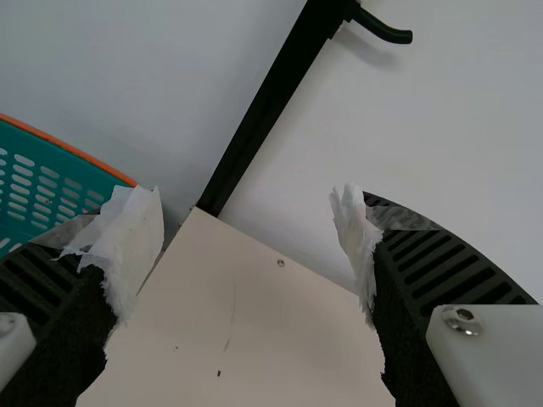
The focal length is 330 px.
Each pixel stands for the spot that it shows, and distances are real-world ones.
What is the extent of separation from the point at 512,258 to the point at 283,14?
0.530 m

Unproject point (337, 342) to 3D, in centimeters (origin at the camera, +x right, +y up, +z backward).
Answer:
(10.1, -22.1, -50.5)

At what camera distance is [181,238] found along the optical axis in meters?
0.494

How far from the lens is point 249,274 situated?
0.510 meters

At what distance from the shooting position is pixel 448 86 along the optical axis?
0.420m

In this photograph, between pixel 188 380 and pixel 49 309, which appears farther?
pixel 188 380

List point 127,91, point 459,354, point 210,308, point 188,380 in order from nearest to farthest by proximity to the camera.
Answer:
point 459,354
point 188,380
point 210,308
point 127,91

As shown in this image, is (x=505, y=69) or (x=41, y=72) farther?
(x=41, y=72)

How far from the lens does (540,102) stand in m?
0.412

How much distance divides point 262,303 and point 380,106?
325 mm

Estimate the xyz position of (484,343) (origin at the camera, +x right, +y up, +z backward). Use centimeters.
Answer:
(4.0, -2.8, -6.2)

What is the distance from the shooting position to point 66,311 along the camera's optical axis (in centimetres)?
7.5

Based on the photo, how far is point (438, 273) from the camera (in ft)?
0.270

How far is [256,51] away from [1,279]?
416 mm

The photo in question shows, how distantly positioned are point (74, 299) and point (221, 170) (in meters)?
0.427

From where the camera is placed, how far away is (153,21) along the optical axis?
1.444ft

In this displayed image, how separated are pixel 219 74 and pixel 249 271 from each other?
0.295 metres

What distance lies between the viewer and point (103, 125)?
55.7 cm

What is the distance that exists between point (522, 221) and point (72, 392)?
0.617 metres

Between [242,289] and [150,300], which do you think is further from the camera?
[242,289]

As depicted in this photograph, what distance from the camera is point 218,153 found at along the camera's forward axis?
542mm

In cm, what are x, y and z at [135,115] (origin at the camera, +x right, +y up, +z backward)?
(-22.1, 13.3, -53.3)

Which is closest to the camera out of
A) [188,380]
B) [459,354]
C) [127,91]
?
[459,354]
